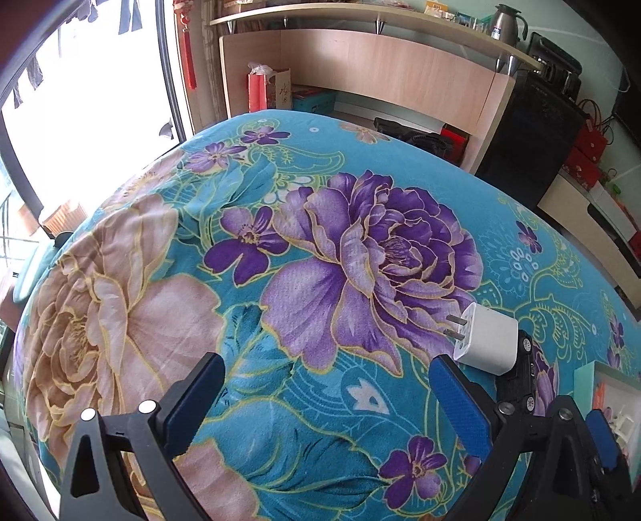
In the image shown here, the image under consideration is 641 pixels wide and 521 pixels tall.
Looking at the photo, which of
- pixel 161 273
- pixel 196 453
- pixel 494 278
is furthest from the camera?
pixel 494 278

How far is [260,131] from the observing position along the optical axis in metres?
0.29

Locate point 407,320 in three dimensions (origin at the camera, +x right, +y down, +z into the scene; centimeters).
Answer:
(5.8, 2.7, 16.6)

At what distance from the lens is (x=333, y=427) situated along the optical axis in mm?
125

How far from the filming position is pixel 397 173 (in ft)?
0.84

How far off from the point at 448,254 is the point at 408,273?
0.165ft

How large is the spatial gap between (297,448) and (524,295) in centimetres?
23.4

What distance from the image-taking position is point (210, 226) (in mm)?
186

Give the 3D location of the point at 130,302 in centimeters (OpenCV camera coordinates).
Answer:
(-15.5, 1.5, 15.0)

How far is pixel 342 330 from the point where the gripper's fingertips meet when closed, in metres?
0.03

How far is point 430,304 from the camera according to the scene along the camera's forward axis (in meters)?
0.17

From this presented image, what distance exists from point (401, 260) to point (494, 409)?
14.4 cm

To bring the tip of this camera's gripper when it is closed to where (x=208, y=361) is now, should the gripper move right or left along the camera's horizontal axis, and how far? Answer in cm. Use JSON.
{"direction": "left", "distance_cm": 5.2}

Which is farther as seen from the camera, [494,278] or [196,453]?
[494,278]

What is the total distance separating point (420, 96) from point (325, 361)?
134.2 centimetres

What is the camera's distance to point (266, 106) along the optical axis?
958 millimetres

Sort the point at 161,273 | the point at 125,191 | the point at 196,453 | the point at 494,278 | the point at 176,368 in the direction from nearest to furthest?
1. the point at 196,453
2. the point at 176,368
3. the point at 161,273
4. the point at 494,278
5. the point at 125,191

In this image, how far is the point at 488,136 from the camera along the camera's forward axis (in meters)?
0.59

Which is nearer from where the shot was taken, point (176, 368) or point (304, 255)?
point (176, 368)

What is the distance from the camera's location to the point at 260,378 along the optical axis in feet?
0.45

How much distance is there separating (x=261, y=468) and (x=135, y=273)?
0.17 metres

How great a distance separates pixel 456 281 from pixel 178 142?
1646 mm

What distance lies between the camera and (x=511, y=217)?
9.18 inches

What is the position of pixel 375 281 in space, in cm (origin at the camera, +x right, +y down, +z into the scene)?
(3.7, -0.1, 17.9)

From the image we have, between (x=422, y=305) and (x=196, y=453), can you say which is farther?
(x=422, y=305)

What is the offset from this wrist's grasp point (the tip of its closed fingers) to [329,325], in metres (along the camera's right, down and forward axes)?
(0.003, -0.007, 0.029)

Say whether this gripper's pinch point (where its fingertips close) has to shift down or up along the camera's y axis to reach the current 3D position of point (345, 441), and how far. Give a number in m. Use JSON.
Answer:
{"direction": "down", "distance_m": 0.057}
